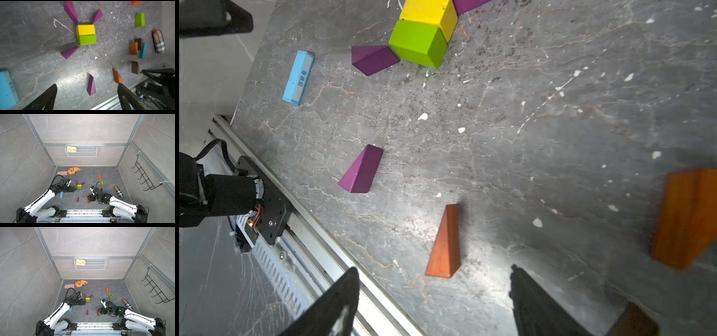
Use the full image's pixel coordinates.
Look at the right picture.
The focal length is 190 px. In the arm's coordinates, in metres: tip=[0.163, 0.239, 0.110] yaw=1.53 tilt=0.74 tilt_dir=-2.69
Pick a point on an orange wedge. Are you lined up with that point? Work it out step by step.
Orange wedge: pixel (445, 241)
Where the gripper would land if lowered straight down: (479, 240)
Gap right in the image ≈ -0.024 m
Gap up in the image ≈ 0.002 m
Image right, in the arm's axes = (cos(yaw), sin(yaw)) = (cos(1.53), sin(1.53)) = (0.041, 0.999)
Image up, in the arm's axes = (-sin(yaw), cos(yaw)) = (-0.999, 0.041)
Move = gap right * image right + gap up * image up = -0.024 * (0.041, 0.999) + 0.002 * (-0.999, 0.041) = (-0.003, -0.024) m
New position = tip + move = (0.163, 0.239) + (-0.003, -0.024) = (0.160, 0.215) m
Distance to move = sqrt((-0.003)^2 + (-0.024)^2) = 0.024 m
Lined up (within 0.02 m)? 0.024 >= 0.02, so no
